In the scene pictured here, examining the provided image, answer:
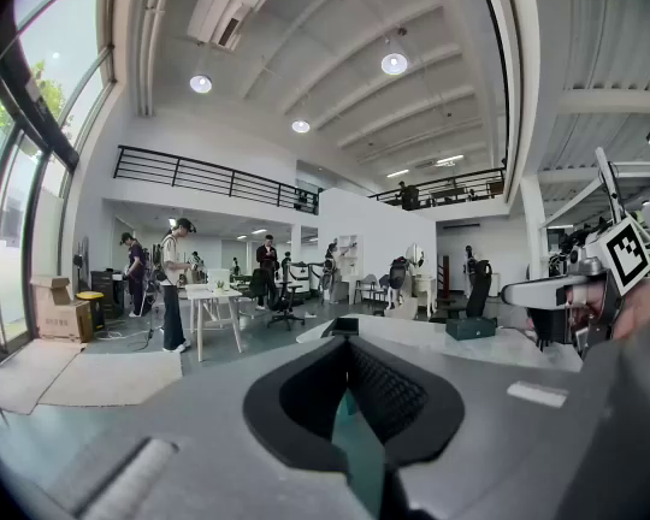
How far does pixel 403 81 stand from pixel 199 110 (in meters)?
5.897

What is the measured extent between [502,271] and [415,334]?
18.520 feet

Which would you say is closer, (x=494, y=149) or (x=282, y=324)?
(x=282, y=324)

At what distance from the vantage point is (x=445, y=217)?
4.382 metres

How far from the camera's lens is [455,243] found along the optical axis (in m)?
4.944

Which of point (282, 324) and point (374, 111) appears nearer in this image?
point (282, 324)

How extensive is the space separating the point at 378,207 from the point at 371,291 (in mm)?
2245

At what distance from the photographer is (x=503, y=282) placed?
13.024 feet

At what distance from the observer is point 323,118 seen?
5357 mm

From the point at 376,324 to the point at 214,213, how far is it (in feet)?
15.991

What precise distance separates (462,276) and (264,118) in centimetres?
829.1

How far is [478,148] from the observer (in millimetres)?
5185

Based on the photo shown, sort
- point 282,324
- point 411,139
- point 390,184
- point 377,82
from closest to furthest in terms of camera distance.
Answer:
point 282,324, point 377,82, point 411,139, point 390,184

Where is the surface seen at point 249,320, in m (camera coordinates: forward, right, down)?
(3.312, -1.430, 1.153)

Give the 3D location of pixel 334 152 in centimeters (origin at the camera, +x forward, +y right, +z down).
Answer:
(700.3, 30.6, -458.8)

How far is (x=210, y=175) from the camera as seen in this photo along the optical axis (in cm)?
422.1

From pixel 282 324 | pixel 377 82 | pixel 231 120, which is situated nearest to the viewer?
pixel 282 324

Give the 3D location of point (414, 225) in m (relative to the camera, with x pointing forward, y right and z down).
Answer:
(3.965, 2.131, -0.811)

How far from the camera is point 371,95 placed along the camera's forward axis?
14.182 feet

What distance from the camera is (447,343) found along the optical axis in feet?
2.460

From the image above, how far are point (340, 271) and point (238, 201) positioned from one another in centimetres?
347.7

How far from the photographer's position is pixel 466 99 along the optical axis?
3365mm
